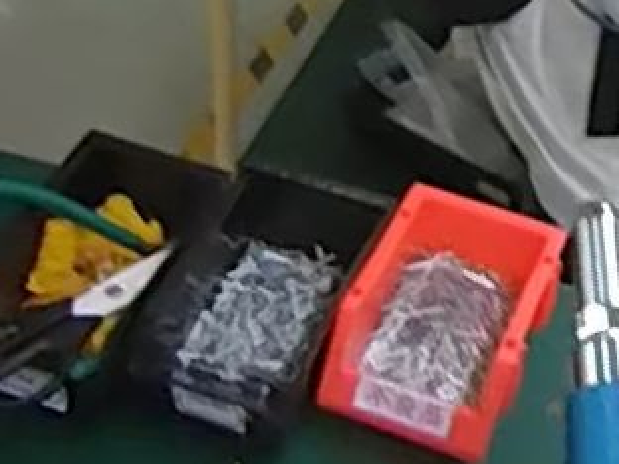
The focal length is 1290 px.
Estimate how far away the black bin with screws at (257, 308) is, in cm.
80.8
